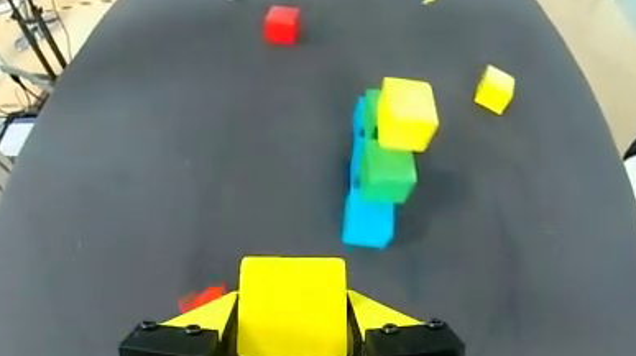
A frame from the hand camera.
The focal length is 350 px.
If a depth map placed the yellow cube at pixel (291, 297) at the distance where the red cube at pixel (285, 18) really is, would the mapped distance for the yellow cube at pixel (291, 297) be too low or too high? too high
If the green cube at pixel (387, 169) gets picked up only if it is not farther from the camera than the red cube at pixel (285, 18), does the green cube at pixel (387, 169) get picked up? yes
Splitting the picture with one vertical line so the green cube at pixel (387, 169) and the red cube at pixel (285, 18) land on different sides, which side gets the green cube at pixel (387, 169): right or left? right
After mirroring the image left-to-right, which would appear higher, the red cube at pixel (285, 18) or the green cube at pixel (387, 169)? the red cube
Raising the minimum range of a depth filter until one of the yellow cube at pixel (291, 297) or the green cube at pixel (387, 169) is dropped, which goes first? the yellow cube
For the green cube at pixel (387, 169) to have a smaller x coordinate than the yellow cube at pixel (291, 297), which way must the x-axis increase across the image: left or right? left
